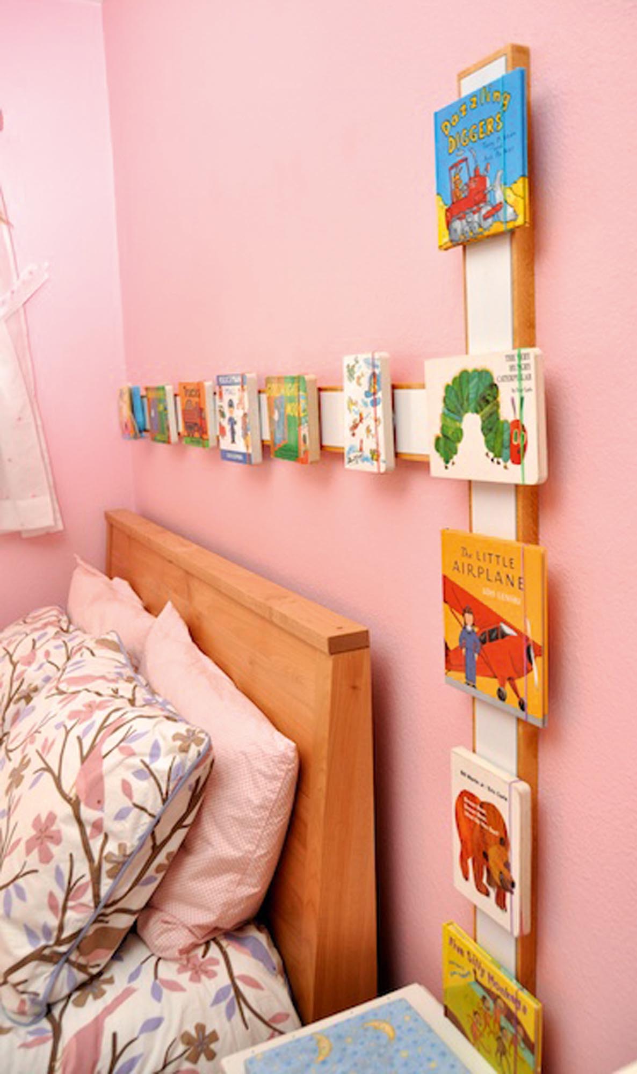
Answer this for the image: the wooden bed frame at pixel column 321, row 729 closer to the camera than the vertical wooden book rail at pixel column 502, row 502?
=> no
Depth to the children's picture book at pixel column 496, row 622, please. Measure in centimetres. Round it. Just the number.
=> 123
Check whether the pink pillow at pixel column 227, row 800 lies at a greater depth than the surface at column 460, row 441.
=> yes
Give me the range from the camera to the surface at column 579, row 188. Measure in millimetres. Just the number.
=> 1115
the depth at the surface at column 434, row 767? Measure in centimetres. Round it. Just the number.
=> 143
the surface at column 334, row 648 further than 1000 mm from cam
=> yes
